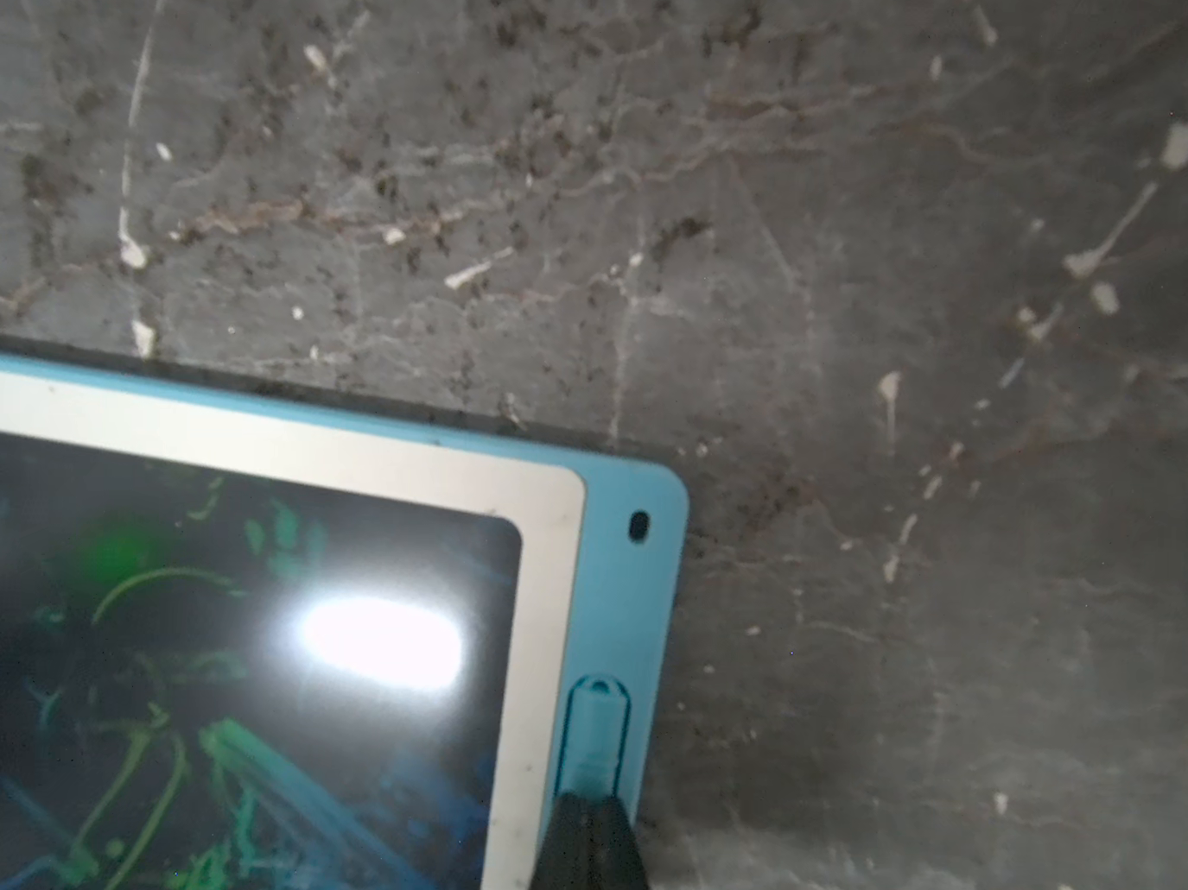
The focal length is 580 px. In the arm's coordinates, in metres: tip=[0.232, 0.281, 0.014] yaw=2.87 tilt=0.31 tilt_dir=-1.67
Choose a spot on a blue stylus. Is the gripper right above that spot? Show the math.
Blue stylus: at (594, 728)
Going straight down, the gripper lands at: (611, 799)
Gap right in the image: about -0.002 m
Gap up in the image: about 0.015 m
Image right, in the arm's axes = (cos(yaw), sin(yaw)) = (cos(2.87), sin(2.87)) = (-0.963, 0.268)
Image up, in the arm's axes = (-sin(yaw), cos(yaw)) = (-0.268, -0.963)
Move = gap right * image right + gap up * image up = -0.002 * (-0.963, 0.268) + 0.015 * (-0.268, -0.963) = (-0.002, -0.015) m
Target = tip + move = (0.232, 0.281) + (-0.002, -0.015) = (0.230, 0.266) m
Distance to move = sqrt((-0.002)^2 + (-0.015)^2) = 0.015 m
Lined up (within 0.02 m)? 0.015 < 0.02, so yes
